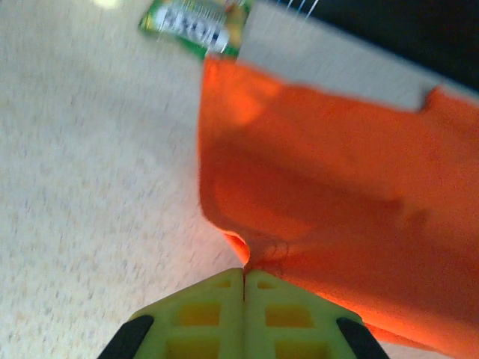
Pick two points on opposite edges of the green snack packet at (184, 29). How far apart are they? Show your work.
Physical size ≈ 13.8 cm
Edge pixels: (140, 29), (243, 29)
Size in pixels = 243 - 140 = 103 px
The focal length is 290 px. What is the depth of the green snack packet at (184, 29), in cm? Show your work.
Depth = focal length · physical size / size in pixels = 290 · 13.8 / 103 = 38.9 cm
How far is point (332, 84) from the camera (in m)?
0.443
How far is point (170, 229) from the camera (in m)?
0.313
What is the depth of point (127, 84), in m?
0.351
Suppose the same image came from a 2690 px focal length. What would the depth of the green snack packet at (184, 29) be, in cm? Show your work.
Depth = focal length · physical size / size in pixels = 2690 · 13.8 / 103 = 360.4 cm
